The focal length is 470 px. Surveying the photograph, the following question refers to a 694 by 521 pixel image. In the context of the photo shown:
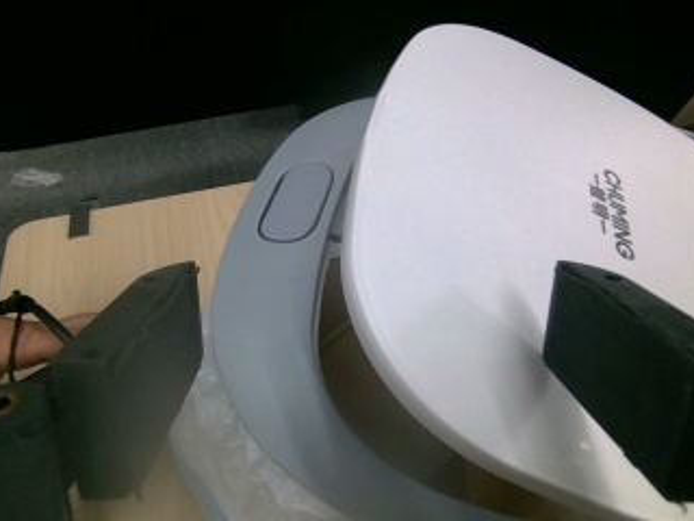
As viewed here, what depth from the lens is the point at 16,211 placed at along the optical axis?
1.394 metres

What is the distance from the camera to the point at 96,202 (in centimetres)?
141.3

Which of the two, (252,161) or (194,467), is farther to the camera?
(252,161)

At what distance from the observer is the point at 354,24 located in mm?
1331

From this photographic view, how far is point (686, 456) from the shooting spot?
0.223ft

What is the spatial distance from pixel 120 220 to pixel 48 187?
1.203 meters

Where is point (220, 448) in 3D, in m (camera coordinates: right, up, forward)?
(-0.037, -0.054, 0.135)

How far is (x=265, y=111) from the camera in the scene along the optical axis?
171.1cm

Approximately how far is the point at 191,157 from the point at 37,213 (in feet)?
1.627

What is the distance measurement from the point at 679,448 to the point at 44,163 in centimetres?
183.0

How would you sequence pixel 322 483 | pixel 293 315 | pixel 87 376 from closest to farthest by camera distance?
1. pixel 87 376
2. pixel 322 483
3. pixel 293 315

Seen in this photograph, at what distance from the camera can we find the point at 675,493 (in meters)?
0.070

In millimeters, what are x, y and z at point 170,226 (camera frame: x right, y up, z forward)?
(-188, 36, 495)

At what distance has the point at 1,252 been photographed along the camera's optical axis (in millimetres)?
1298

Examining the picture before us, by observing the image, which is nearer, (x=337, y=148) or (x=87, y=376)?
(x=87, y=376)

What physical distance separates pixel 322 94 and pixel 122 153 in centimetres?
70.2

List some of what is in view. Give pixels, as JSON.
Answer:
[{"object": "lid", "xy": [502, 218]}]

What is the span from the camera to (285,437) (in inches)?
4.77
